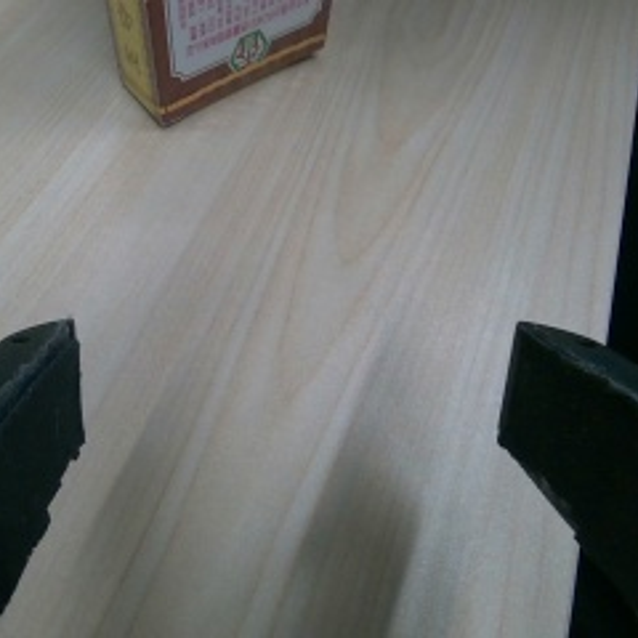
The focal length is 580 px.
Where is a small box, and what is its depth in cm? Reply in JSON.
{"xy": [200, 46], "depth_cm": 15.2}
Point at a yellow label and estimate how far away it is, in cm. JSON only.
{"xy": [131, 51], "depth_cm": 15.3}
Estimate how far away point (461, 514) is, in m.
0.124
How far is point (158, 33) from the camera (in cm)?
14.3
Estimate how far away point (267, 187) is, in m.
0.158
